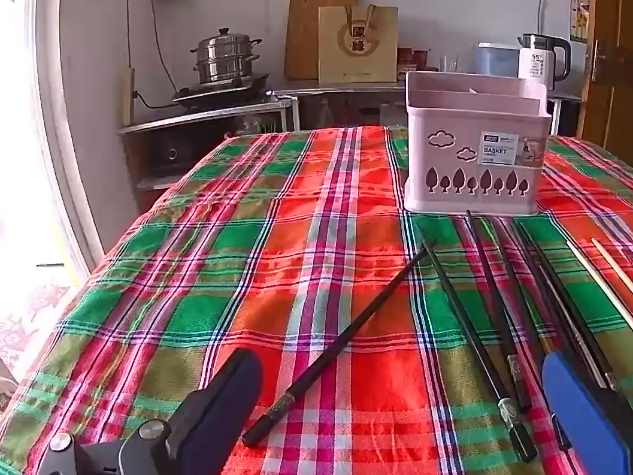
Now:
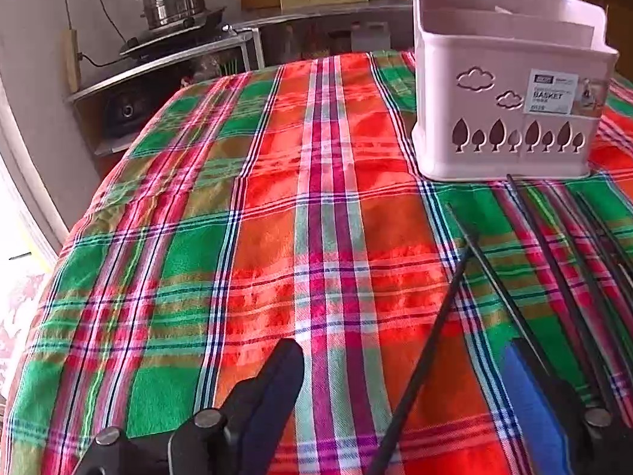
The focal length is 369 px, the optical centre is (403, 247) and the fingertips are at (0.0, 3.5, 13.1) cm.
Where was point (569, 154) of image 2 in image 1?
[517, 197]
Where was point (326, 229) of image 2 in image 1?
[330, 231]
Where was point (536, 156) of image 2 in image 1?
[490, 197]
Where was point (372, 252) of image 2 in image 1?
[359, 247]
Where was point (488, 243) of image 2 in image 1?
[441, 248]
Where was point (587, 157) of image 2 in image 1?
[534, 200]
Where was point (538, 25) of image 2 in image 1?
[494, 100]
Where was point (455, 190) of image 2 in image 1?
[425, 217]
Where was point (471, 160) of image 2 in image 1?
[440, 199]
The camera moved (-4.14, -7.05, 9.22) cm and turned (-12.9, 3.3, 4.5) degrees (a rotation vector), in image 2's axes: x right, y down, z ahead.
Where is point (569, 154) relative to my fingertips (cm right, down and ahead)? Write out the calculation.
Match in image 1: (517, 197)
Lens distortion: too large to triangulate
Depth by eye: about 26.7 cm
Right of the camera: about 13.3 cm
Down from the camera: about -7.4 cm
Offset = (right, down, depth) - fingertips = (13.3, -7.4, 26.7) - (0.0, 3.5, 13.1) = (13.3, -10.9, 13.6) cm
Between the fingers? no
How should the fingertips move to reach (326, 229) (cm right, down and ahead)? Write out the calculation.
Match in image 1: (330, 231)
Lens distortion: small
Without the rotation = (330, 231) rotated by (12.9, -3.3, -4.5) degrees = (300, 152)
Parallax in y = 152 - 229 = -77 px
Pixels from centre = 152 - 247 = -95 px
Depth = (focal length * move down - pixels from centre * move ahead) / parallax = (369 * (-7.05) - (-95) * 9.22) / (-77) = (-2601.45 - (-875.9)) / (-77) = -1725.55 / (-77) = 22.4 cm
Right of the camera = (x - centre x) * depth / focal length = (326 - 403) * 22.4 / 369 = -4.7 cm
Down from the camera = (y - centre y) * depth / focal length = (229 - 247) * 22.4 / 369 = -1.1 cm
Offset = (right, down, depth) - fingertips = (-4.7, -1.1, 22.4) - (0.0, 3.5, 13.1) = (-4.7, -4.6, 9.3) cm
Between the fingers? no
